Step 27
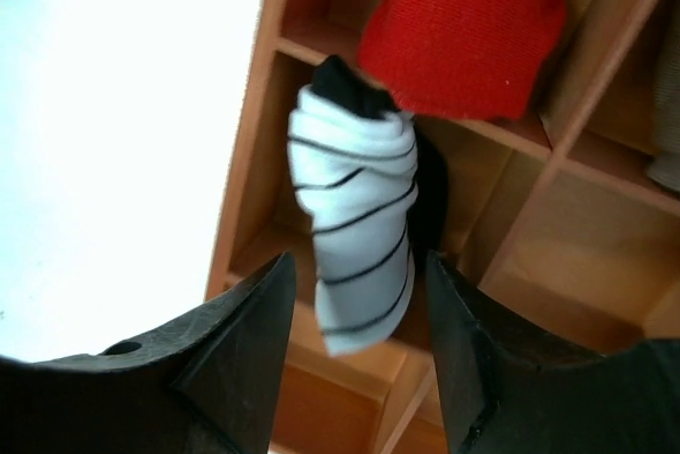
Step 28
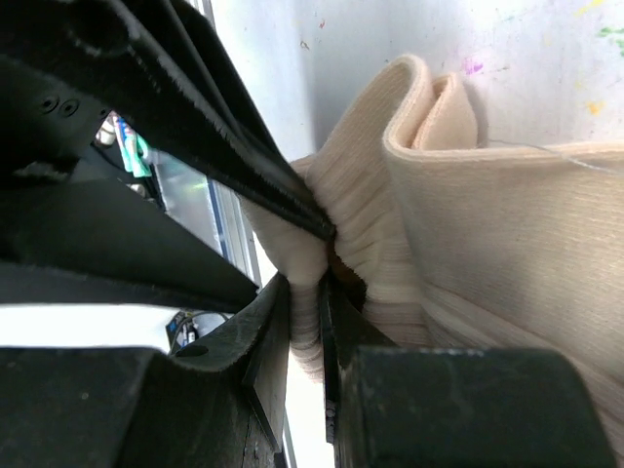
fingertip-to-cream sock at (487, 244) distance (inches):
3
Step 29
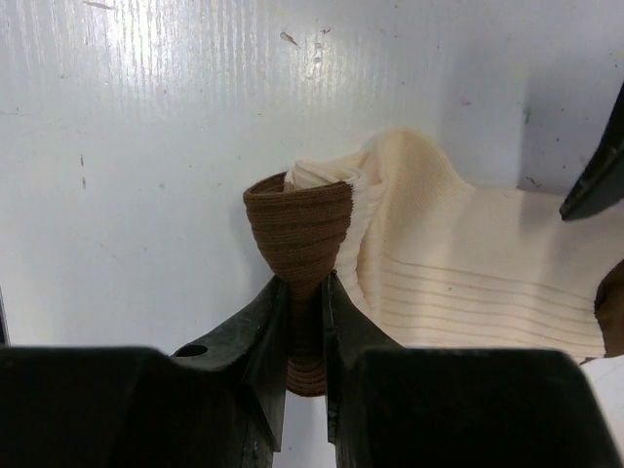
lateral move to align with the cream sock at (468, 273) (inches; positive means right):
3
